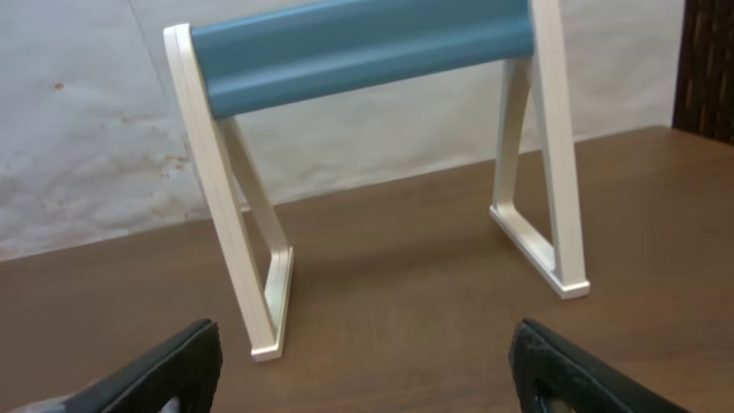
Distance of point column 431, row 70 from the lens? Around 0.298 meters.
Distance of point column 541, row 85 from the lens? Around 0.292 meters.
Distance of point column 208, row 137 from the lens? Around 0.294 meters.
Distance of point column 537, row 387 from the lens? Around 0.078 meters.
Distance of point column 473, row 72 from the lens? Around 0.582 meters.
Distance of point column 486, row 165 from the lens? Around 0.620 meters.
